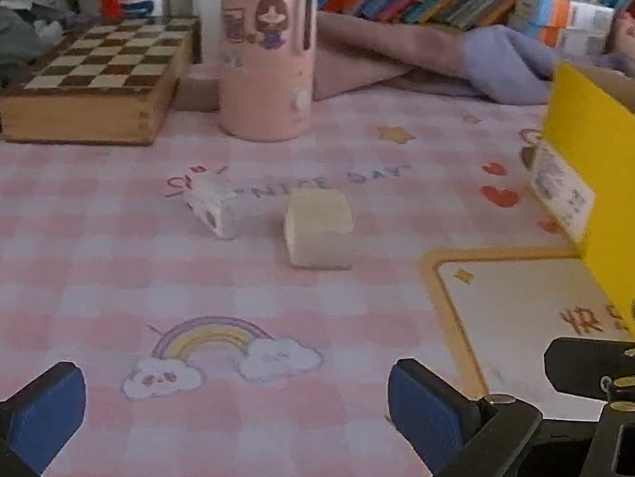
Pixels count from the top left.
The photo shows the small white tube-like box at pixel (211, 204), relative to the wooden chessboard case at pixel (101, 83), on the right.
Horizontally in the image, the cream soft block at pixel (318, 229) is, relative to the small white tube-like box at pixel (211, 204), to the right.
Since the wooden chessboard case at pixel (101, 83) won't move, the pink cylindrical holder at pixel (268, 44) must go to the left in the image to meet it.
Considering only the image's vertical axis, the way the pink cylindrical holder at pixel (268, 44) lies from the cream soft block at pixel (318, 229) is up.
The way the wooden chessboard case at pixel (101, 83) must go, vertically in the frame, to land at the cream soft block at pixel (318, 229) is down.
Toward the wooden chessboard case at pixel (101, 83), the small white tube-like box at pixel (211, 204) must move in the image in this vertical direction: up.
